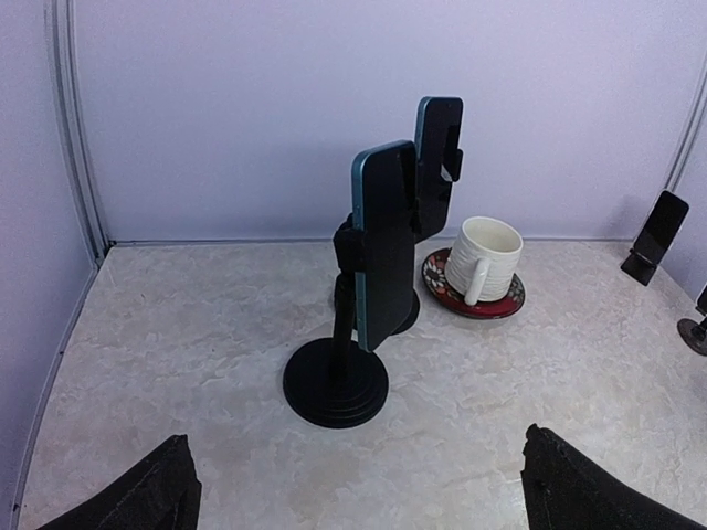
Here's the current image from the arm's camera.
### Is the small dark phone stand at [335, 381] inside 65 cm of the manipulator's finger tips?
Yes.

### I need the approach-axis distance from the fingertips to the mug. (Unit: cm) Tell me briefly.
About 37.8 cm, forward only.

### Operator question: is the mug to the gripper's left in this view?
No.

